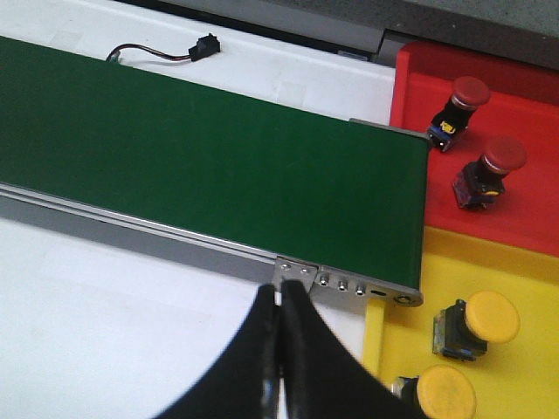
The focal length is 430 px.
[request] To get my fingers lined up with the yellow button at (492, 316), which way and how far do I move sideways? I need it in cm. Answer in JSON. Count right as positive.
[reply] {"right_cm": 14.9}
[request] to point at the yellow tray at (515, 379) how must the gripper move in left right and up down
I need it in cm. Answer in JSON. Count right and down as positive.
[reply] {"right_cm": 19.5, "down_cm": 19.6}
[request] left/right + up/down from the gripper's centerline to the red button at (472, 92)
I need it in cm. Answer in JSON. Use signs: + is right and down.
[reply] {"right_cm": 18.7, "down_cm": -2.0}
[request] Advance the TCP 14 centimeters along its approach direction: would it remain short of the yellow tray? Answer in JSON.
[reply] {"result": true}
